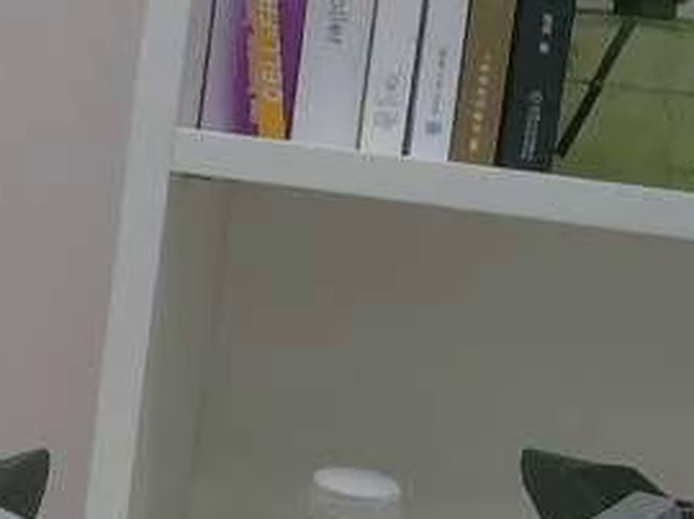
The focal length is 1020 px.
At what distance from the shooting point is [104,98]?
2.128 feet

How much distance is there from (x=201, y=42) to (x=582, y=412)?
35.8cm

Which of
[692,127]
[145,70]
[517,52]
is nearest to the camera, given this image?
[145,70]

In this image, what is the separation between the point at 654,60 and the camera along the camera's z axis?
517 mm

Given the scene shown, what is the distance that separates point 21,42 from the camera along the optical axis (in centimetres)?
64.6

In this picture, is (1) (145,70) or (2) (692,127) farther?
(2) (692,127)

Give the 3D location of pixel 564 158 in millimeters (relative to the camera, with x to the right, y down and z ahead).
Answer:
(108, -52, 528)

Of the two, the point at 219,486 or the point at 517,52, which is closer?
the point at 517,52

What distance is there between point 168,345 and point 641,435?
0.33 meters

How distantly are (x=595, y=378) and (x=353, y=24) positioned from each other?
0.31m

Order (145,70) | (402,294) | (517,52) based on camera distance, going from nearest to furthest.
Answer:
(145,70) < (517,52) < (402,294)

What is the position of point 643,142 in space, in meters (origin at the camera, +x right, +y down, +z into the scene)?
(0.146, -0.059, 0.522)

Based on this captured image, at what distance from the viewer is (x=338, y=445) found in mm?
659

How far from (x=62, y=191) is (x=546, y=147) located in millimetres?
336

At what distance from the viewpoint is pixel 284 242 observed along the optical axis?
650mm

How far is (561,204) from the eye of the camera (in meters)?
0.41

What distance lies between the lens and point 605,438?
661 millimetres

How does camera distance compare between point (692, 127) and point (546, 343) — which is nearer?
point (692, 127)

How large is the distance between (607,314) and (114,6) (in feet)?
1.22

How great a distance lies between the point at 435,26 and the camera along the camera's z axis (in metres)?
0.45

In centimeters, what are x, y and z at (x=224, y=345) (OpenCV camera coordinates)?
(-8.0, 5.6, 65.3)

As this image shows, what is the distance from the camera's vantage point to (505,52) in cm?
45.5

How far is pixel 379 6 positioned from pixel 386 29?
0.01 meters
